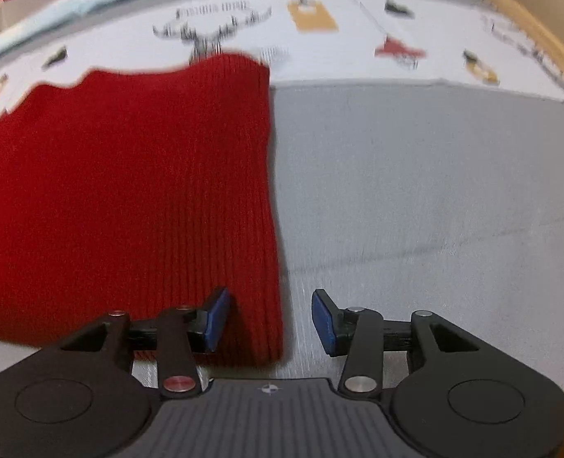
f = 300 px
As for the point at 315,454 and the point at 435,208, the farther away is the point at 435,208.
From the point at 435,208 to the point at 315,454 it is 24.0 cm.
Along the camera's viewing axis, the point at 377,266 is 21.5 cm out.
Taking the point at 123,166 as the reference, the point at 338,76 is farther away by 12.7 cm.
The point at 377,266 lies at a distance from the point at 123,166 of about 19.0 cm.
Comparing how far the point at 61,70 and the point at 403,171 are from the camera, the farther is the point at 61,70.
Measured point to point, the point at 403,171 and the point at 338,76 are 13.9 cm apart.
